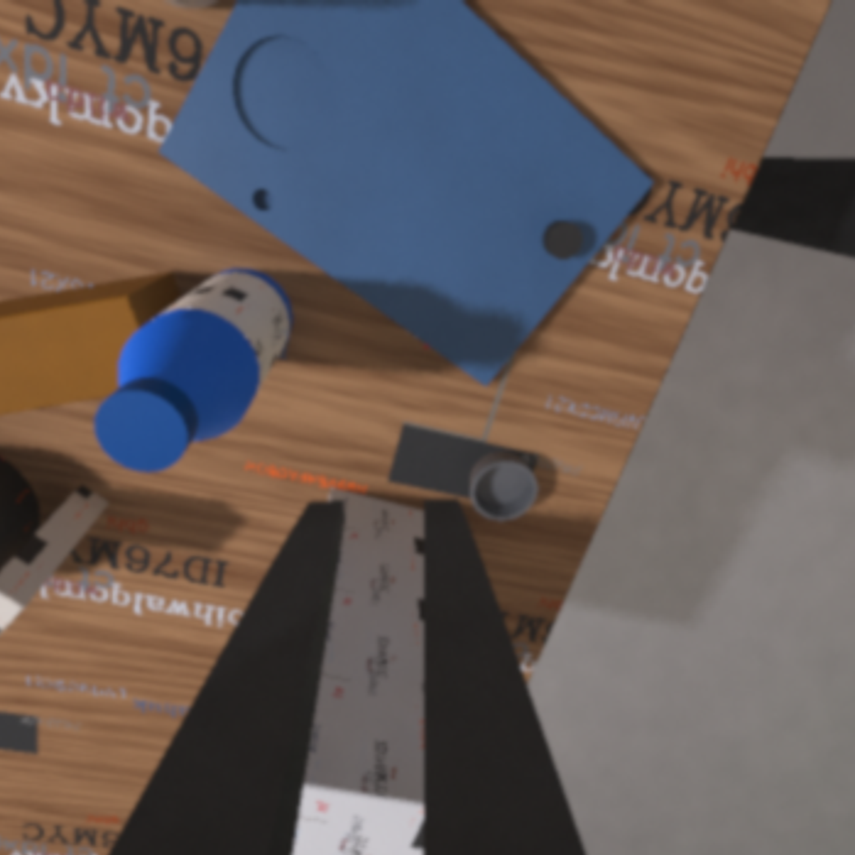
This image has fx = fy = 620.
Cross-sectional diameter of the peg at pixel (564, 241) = 0.02 metres
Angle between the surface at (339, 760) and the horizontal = 90°
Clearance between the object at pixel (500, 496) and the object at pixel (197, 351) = 0.14 metres
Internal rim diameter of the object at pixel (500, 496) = 0.04 metres
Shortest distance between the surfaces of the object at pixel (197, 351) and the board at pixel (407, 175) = 0.02 metres
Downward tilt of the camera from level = 66°
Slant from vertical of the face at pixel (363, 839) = 90°
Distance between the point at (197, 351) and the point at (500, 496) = 0.23 metres
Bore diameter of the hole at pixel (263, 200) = 0.01 metres
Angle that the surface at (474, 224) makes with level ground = 0°
